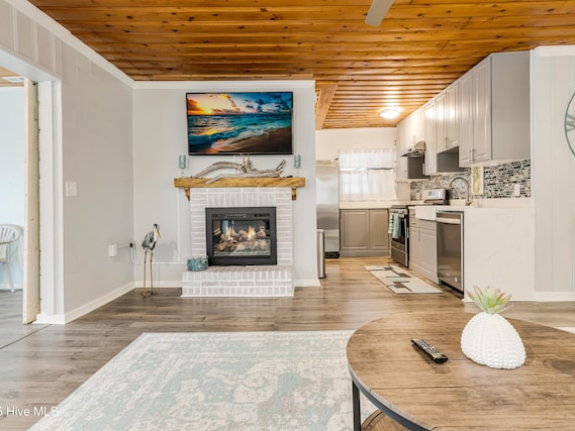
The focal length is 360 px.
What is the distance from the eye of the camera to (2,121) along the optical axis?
4.47 metres

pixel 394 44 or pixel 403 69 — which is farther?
pixel 403 69

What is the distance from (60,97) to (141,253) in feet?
6.81

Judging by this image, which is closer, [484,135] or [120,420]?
[120,420]

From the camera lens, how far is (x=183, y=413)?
1738mm

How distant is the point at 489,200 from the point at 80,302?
467cm

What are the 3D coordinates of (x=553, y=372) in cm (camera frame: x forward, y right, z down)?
(114, 84, 50)

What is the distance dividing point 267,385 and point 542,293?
3226 millimetres

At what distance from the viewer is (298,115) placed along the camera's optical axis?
4.58 m

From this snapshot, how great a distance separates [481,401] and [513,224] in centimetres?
327

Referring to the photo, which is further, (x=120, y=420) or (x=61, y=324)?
(x=61, y=324)

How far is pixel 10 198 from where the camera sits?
4.46m

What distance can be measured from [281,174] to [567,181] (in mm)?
3073

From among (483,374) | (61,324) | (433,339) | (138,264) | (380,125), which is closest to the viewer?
(483,374)

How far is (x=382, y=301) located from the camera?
12.4 ft

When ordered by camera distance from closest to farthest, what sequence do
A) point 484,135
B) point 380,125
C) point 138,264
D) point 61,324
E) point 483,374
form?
point 483,374
point 61,324
point 484,135
point 138,264
point 380,125

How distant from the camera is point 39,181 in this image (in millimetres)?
3185

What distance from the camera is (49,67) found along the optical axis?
10.0 ft

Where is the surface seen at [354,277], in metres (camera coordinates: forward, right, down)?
(5.11, 0.94, 0.87)

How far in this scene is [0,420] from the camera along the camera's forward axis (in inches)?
67.2

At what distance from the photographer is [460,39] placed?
11.4 feet

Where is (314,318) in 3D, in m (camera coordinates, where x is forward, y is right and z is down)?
(3.24, 0.24, 0.92)

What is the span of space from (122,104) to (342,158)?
4.45 metres
